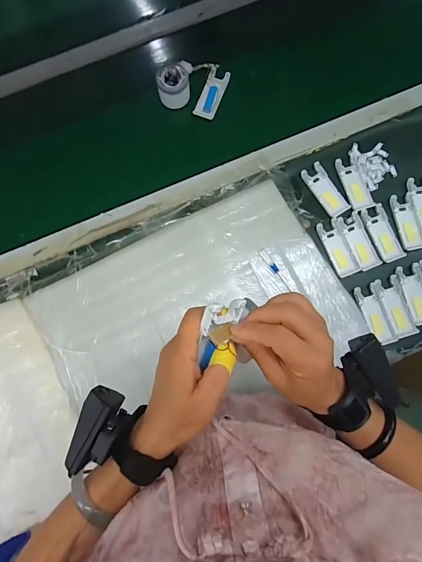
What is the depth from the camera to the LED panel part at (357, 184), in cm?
59.2
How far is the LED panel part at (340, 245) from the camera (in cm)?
57.7
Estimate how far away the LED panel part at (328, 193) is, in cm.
58.9
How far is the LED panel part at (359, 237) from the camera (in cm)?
57.8
